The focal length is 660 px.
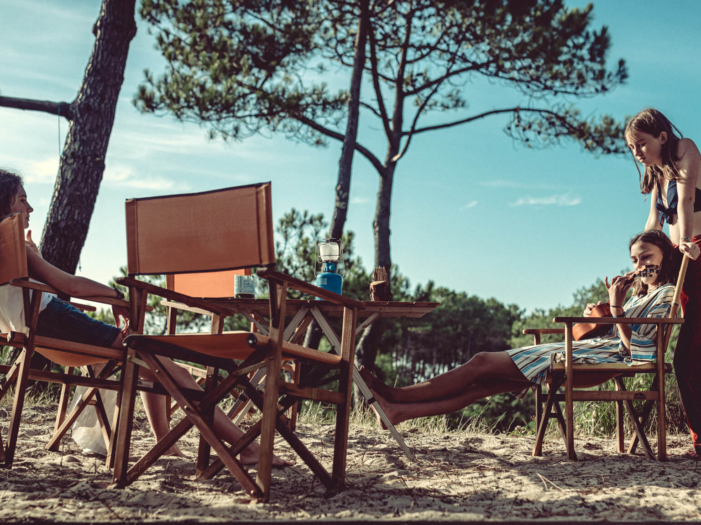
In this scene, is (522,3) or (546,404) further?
(522,3)

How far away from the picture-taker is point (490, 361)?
310cm

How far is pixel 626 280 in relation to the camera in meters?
3.10

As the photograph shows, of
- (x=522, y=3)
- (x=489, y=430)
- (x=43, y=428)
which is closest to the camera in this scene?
(x=43, y=428)

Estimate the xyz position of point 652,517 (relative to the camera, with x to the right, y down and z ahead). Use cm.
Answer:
(92, 77, 200)

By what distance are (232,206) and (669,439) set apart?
9.40 feet

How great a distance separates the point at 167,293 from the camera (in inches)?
91.3

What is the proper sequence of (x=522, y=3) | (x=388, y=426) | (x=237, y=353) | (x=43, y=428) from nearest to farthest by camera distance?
(x=237, y=353), (x=388, y=426), (x=43, y=428), (x=522, y=3)

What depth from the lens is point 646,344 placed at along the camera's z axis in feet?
9.75

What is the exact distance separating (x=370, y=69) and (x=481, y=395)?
21.3 ft

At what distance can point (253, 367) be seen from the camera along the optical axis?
2051mm

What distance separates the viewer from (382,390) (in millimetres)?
3077

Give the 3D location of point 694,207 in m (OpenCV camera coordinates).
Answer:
(1.61, -0.26, 3.09)

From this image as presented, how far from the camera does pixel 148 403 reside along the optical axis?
2637 mm

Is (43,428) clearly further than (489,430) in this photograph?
No

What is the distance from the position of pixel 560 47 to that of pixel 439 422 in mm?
5564

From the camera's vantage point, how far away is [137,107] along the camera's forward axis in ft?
26.8

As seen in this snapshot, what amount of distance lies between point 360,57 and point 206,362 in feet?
19.6

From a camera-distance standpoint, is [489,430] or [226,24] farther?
[226,24]

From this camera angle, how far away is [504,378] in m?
3.07

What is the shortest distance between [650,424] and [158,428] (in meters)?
3.11

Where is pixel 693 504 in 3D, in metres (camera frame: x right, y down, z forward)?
(1.12, 0.79, 2.15)

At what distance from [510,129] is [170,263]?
7109 mm
